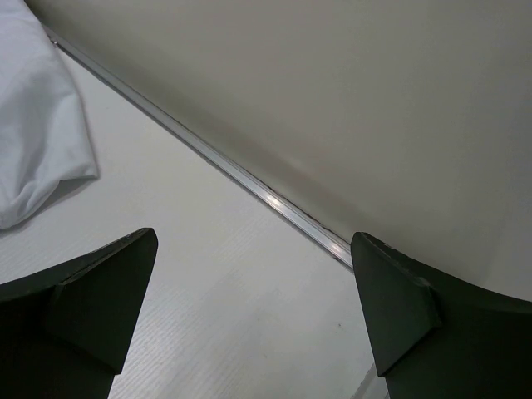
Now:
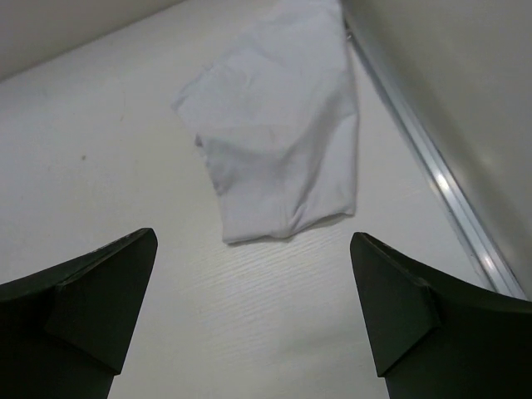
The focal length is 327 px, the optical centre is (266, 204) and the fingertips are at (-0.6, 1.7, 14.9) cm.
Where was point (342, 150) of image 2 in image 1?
[67, 123]
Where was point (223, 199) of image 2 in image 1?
out of view
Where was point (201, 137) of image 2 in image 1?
out of view
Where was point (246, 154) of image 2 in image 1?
out of view
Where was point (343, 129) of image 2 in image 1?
[65, 106]
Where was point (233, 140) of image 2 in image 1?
out of view
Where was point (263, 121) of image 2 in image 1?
out of view
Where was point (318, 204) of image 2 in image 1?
[48, 172]
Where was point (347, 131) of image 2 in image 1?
[70, 107]
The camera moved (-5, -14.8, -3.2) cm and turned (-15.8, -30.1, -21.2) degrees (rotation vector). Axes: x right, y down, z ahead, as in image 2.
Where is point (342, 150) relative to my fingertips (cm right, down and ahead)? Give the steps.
In image 1: (67, 123)
Lens distortion: small
Corrected for the turn = (67, 123) rotated by (15.8, 30.1, 21.2) degrees = (302, -1)
Parallax in y = -1 - 150 = -151 px
Pixels from centre = -1 - 204 = -205 px
Depth = (focal length * move down - pixels from centre * move ahead) / parallax = (327 * (-14.8) - (-205) * (-3.2)) / (-151) = (-4839.6 - 656) / (-151) = -5495.6 / (-151) = 36.4 cm
Right of the camera = (x - centre x) * depth / focal length = (342 - 266) * 36.4 / 327 = 8.5 cm
Down from the camera = (y - centre y) * depth / focal length = (150 - 204) * 36.4 / 327 = -6.0 cm
Offset = (right, down, depth) - fingertips = (8.5, -6.0, 36.4) - (-0.6, 1.7, 14.9) = (9.1, -7.7, 21.5) cm
Between the fingers? no
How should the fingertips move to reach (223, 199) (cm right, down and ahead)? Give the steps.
In image 1: out of view, so can't triangulate
Depth: about 37.5 cm
Right of the camera = (x - centre x) * depth / focal length = (223 - 266) * 37.5 / 327 = -4.9 cm
Down from the camera = (y - centre y) * depth / focal length = (199 - 204) * 37.5 / 327 = -0.6 cm
Offset = (right, down, depth) - fingertips = (-4.9, -0.6, 37.5) - (-0.6, 1.7, 14.9) = (-4.3, -2.3, 22.6) cm
Between the fingers? no
